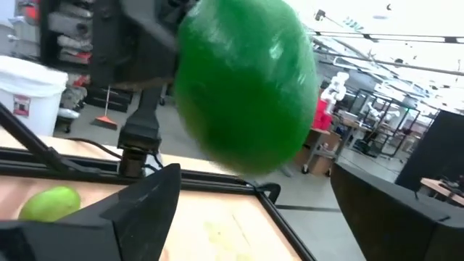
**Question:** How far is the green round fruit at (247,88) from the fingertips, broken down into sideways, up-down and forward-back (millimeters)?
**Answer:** Left 6 millimeters; up 42 millimeters; back 17 millimeters

